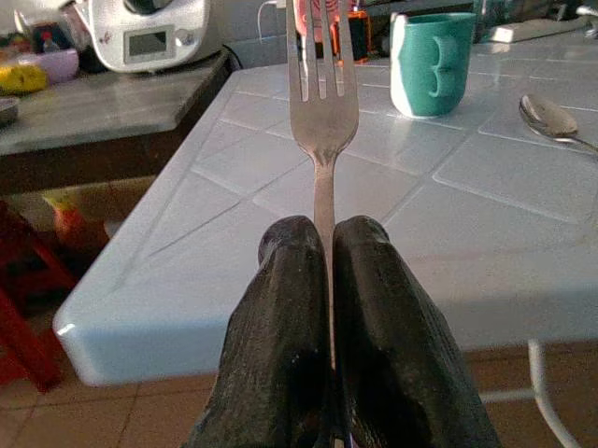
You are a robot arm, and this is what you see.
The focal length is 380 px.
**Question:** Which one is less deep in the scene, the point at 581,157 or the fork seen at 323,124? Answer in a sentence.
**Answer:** Between the fork seen at 323,124 and the point at 581,157, the nearer to the camera turns out to be the fork seen at 323,124.

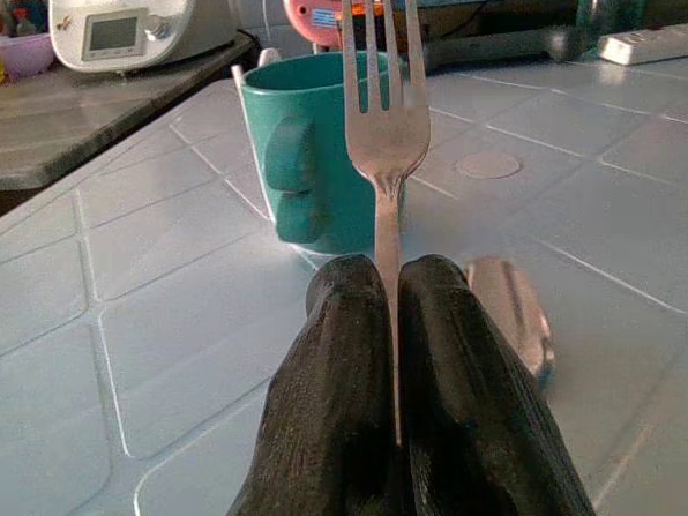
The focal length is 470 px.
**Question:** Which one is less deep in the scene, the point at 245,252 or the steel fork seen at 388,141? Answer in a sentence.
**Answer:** Between the steel fork seen at 388,141 and the point at 245,252, the nearer to the camera turns out to be the steel fork seen at 388,141.

